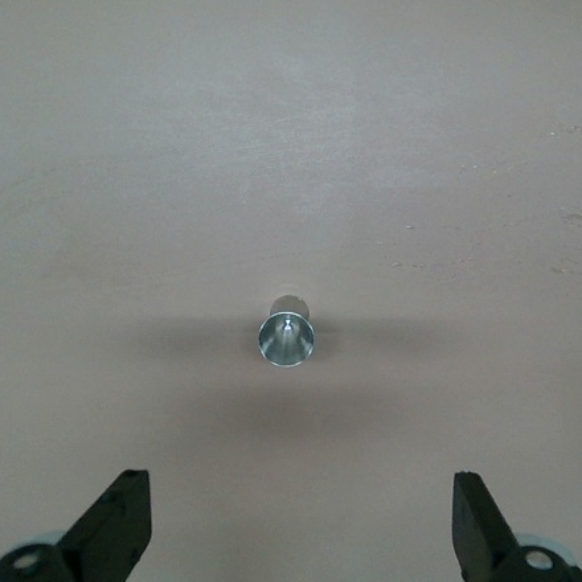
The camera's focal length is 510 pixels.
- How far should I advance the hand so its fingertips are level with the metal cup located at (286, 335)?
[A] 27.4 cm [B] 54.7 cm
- A
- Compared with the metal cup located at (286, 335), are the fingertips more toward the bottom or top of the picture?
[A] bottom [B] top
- A
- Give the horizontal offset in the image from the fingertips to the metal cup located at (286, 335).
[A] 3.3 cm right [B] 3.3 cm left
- B
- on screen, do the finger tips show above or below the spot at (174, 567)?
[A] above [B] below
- A
